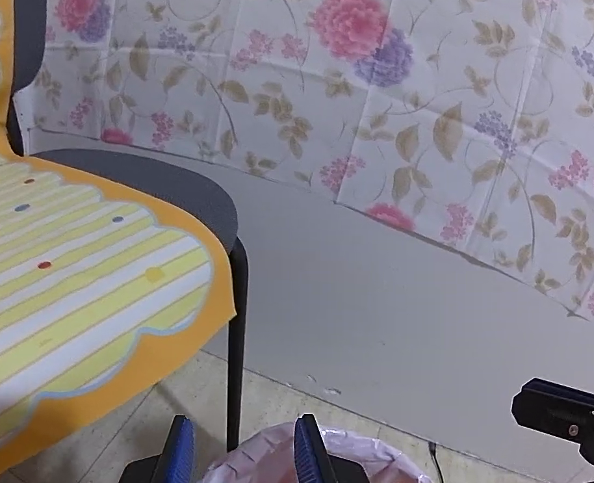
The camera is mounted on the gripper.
- Quick one: depth of pixel x=214, y=127 in inches? Answer in a sentence.
- Pixel x=214, y=127 has a depth from the camera of 25.0 inches.
- How far back from the lens is pixel x=201, y=208 in inches? Answer in a sentence.
- Along the camera's viewing axis, pixel x=201, y=208 is 13.7 inches out.
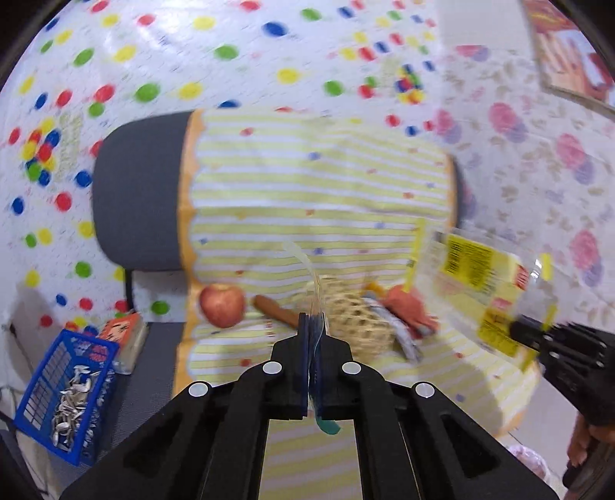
- Quick one: depth of pixel x=439, y=437 in inches? Answer in a sentence.
- Pixel x=439, y=437 has a depth from the camera of 1.7 inches.
- How far back from the lens is pixel x=135, y=422 in inches? Answer in a sentence.
- Along the camera's viewing axis, pixel x=135, y=422 is 6.6 inches out.
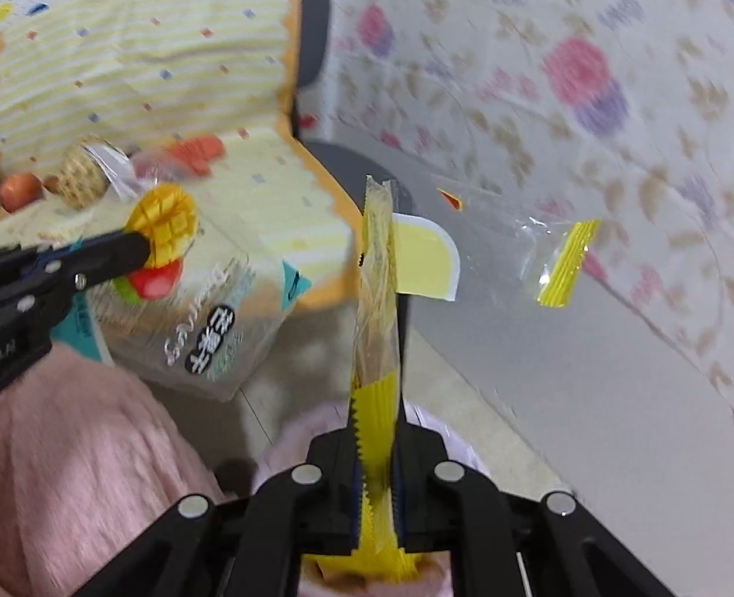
- Quick one: depth of pixel x=502, y=408 in inches? Answer in a sentence.
- Pixel x=502, y=408 has a depth from the camera of 29.2 inches.
- How far back from the lens is pixel x=582, y=87 in inches? Answer in a sentence.
- Along the camera's viewing axis, pixel x=582, y=87 is 15.3 inches out.
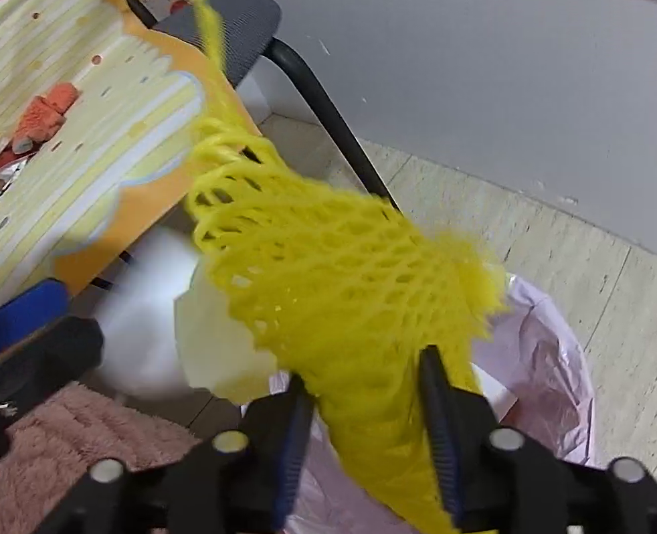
- Quick one: depth of pixel x=370, y=85 in inches? Answer in a sentence.
- Pixel x=370, y=85 has a depth from the camera of 27.9 inches.
- How far back from the lens is pixel x=215, y=487 in inches? Answer in a sentence.
- Along the camera's viewing axis, pixel x=215, y=487 is 2.6 inches out.
